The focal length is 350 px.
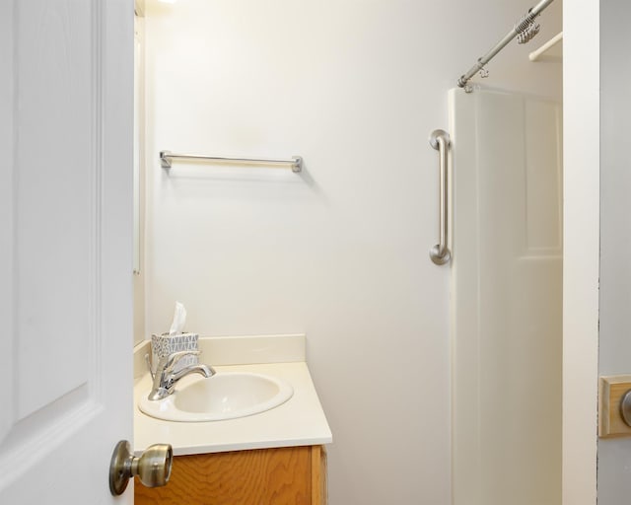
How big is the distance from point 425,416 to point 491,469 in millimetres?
342

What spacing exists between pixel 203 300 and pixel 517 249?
4.22 ft

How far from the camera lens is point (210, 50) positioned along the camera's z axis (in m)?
1.31

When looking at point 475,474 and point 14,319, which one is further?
point 475,474

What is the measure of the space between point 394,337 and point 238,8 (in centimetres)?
140

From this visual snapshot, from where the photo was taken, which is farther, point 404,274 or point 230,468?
point 404,274

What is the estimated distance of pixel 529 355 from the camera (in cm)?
148

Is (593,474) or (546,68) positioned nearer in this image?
(593,474)

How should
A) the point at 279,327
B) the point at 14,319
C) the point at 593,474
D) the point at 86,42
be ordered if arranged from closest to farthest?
the point at 14,319
the point at 86,42
the point at 593,474
the point at 279,327

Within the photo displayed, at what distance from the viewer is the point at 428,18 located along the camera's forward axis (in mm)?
1450

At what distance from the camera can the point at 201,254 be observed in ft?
4.28

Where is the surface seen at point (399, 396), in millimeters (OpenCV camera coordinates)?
(339, 577, 1422)

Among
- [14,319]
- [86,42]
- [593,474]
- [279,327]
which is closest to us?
[14,319]

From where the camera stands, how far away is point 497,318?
4.77 feet

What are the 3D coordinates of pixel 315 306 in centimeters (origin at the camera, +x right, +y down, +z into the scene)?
(0, 21, 138)

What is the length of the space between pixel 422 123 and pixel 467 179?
0.96 ft

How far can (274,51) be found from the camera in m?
1.35

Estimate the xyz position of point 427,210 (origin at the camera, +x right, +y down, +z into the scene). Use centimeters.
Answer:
(46, -17, 145)

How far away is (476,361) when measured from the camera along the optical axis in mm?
1434

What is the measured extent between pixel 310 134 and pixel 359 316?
0.74 metres

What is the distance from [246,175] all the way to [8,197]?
109cm

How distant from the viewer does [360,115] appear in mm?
1410

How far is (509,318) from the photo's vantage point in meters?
1.47
